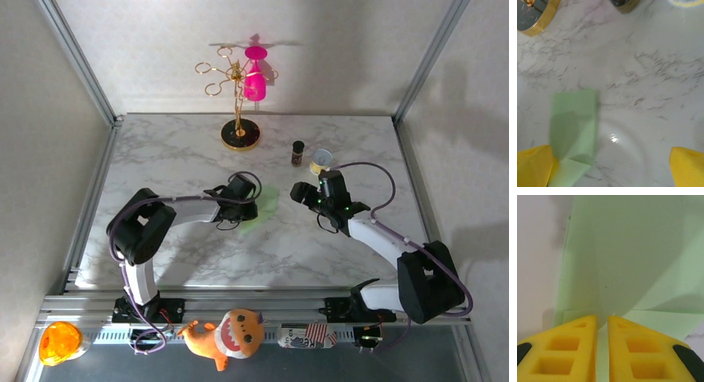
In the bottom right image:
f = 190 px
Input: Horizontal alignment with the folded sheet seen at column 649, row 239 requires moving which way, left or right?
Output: Pretty sure it's right.
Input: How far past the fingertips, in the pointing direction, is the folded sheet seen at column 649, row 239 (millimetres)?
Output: Roughly 26 mm.
